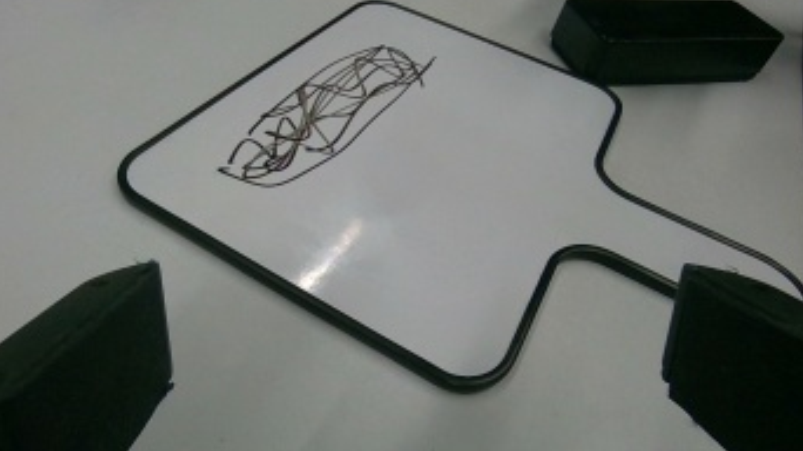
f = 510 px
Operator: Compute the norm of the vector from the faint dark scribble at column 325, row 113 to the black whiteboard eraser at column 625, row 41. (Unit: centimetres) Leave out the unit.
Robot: 16.5
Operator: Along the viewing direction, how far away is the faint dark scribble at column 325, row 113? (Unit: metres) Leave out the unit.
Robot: 0.234
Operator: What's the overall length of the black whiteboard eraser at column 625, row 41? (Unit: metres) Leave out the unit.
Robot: 0.130
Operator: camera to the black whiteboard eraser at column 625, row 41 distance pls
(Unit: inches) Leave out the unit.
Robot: 10.5
